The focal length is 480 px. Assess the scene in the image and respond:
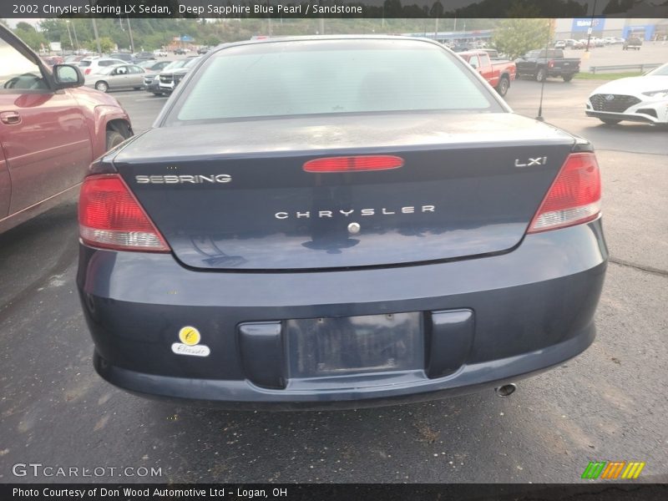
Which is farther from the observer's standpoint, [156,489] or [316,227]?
[156,489]

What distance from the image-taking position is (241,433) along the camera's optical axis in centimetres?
208

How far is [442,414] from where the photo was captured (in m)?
2.18

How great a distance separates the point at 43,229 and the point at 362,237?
4.33 metres

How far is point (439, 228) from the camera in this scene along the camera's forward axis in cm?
158

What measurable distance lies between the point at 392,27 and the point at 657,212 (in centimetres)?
4951

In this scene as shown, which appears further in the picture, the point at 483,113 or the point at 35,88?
the point at 35,88

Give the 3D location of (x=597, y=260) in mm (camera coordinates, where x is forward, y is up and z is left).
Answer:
(1694, -37, -928)

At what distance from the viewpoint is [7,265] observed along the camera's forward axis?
3.90m

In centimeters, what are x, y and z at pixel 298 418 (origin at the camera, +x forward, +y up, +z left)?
(217, -76, 16)

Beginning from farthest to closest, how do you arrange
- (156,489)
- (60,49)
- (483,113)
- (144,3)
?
(60,49) > (144,3) > (483,113) > (156,489)

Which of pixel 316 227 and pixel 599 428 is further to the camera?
pixel 599 428

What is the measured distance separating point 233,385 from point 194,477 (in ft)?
1.81

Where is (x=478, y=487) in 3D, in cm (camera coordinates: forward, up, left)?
(180, -89, -54)

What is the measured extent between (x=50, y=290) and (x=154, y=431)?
1913 mm

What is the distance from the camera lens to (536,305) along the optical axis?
5.25 ft

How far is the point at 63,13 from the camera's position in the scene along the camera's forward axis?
37.8 m

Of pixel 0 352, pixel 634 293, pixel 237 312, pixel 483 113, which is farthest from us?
pixel 634 293

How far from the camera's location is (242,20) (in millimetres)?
64438

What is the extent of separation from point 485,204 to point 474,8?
54.0 metres

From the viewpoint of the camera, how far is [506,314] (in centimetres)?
158

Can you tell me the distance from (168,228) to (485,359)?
1.14 metres

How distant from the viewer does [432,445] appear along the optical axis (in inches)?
79.0
